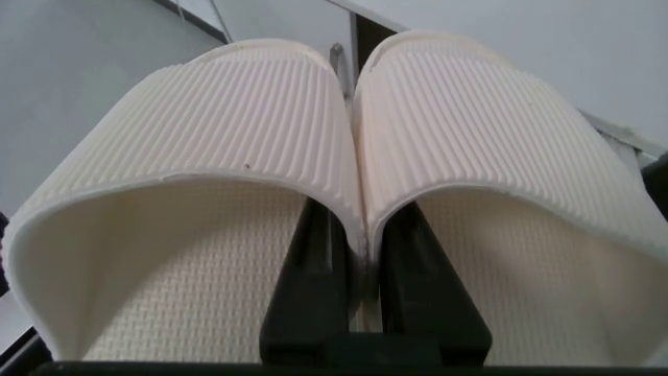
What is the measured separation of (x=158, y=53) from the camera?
4.384 feet

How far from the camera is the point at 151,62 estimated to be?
1352mm

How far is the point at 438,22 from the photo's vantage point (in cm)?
36.7

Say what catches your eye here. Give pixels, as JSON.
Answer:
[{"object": "white slippers", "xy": [261, 115]}]
